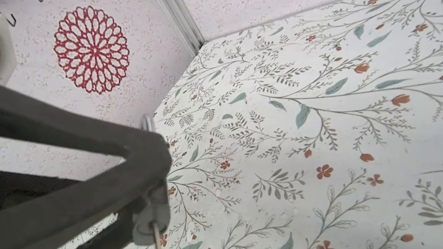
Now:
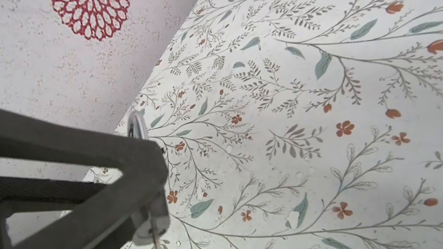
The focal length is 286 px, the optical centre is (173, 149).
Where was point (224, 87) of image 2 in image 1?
[213, 136]
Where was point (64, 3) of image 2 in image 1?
[69, 60]
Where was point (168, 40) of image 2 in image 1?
[163, 95]
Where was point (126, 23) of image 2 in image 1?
[125, 80]
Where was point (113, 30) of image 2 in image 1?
[113, 85]
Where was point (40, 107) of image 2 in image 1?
[37, 153]
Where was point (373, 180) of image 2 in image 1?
[353, 219]
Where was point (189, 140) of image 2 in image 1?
[180, 185]
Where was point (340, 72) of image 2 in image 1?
[318, 122]
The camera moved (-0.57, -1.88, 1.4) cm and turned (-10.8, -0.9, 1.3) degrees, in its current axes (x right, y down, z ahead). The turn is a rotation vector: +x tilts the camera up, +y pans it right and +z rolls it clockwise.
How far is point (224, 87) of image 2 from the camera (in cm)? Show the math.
Same point in image 1: (213, 136)
Lens distortion: small, but non-square pixels can throw off triangulation
Estimated depth: about 42.3 cm
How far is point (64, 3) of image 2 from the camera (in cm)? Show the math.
Same point in image 1: (69, 60)
Lens distortion: small, but non-square pixels can throw off triangulation
Estimated depth: about 53.6 cm
